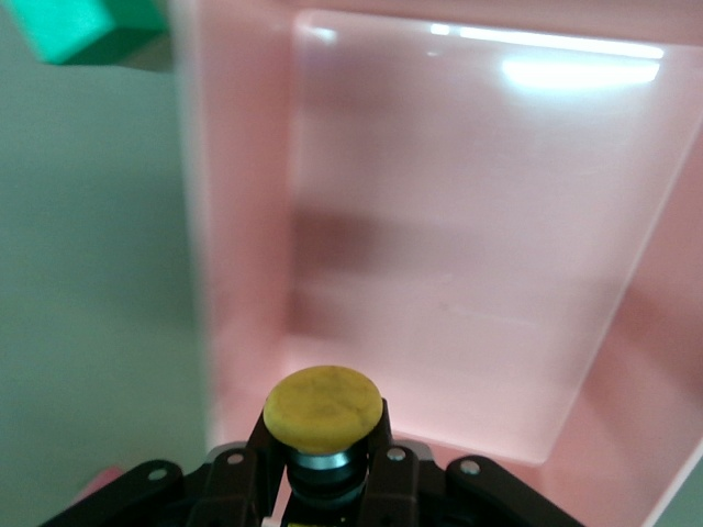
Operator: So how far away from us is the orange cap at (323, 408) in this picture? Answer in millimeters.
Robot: approximately 139 millimeters
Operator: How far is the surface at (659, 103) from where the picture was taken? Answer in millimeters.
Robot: approximately 215 millimeters
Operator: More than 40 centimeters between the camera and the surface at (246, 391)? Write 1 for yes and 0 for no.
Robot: 0
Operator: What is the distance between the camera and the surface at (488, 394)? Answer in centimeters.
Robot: approximately 31.6 centimeters
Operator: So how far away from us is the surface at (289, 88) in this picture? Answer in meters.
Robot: approximately 0.253 meters
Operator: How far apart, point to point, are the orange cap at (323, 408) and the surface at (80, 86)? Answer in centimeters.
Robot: approximately 28.5 centimeters
